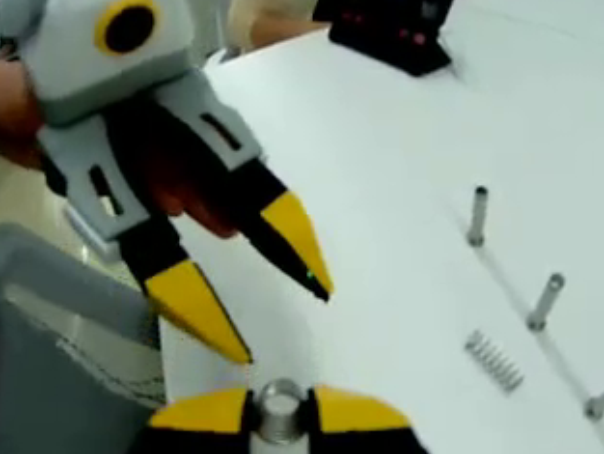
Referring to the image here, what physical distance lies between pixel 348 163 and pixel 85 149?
1.015ft

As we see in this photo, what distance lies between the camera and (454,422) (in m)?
0.233

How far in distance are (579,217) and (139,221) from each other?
355mm

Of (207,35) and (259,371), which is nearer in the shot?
(259,371)

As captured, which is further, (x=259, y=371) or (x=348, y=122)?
(x=348, y=122)

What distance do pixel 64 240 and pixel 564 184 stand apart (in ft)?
6.351

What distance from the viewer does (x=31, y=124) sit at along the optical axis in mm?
164

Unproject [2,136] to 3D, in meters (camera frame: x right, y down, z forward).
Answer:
(-0.166, -0.048, 0.176)

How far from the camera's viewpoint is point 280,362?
292mm

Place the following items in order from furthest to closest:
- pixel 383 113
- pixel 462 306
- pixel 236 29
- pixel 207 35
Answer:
1. pixel 207 35
2. pixel 236 29
3. pixel 383 113
4. pixel 462 306

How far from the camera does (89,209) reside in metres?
0.143

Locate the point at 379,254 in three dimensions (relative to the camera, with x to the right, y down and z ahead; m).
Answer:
(0.065, 0.023, 0.339)

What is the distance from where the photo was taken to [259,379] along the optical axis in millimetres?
286

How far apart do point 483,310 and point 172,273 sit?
233mm

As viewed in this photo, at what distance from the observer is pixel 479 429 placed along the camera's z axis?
0.224 meters

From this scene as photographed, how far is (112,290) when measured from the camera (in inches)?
12.75

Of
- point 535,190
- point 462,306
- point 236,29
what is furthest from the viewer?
point 236,29

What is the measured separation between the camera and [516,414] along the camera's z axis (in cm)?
22.3

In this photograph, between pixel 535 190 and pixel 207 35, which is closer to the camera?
pixel 535 190

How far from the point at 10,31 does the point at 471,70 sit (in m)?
0.540

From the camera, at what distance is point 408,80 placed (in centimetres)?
51.4

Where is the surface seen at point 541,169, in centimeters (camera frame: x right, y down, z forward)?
(24.4, -5.4, 35.7)
